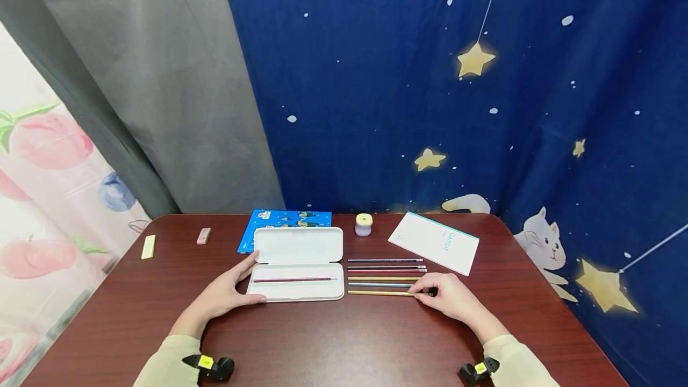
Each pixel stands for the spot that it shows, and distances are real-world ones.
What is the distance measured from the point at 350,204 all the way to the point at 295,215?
0.160 metres

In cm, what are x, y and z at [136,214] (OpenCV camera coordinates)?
(-53.1, 6.0, 63.0)

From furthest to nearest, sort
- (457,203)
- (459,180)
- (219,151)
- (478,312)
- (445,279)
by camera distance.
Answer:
(457,203) > (459,180) > (219,151) > (445,279) > (478,312)

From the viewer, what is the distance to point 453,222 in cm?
74.3

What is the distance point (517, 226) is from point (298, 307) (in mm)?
611

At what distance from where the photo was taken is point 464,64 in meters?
0.481

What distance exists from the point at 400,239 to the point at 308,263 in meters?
0.246

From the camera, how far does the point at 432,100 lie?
0.521 m

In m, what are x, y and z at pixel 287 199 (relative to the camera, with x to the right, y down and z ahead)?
(-0.172, 0.019, 0.696)

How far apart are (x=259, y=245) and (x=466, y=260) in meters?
0.499

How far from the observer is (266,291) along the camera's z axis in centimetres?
52.7

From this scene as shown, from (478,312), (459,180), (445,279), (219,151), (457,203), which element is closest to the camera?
(478,312)

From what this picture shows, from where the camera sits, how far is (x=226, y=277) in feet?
1.593

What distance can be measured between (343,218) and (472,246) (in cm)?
35.2

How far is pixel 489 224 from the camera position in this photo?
0.743 m

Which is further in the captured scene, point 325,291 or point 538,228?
point 538,228

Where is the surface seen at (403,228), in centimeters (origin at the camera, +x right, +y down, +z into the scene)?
(14.6, 10.8, 70.2)

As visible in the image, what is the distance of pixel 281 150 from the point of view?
584 mm

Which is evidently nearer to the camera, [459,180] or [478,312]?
[478,312]

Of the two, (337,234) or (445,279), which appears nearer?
(445,279)

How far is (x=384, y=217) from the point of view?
29.31 inches

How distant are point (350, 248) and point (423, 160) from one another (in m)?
0.310

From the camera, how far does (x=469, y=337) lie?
484 mm
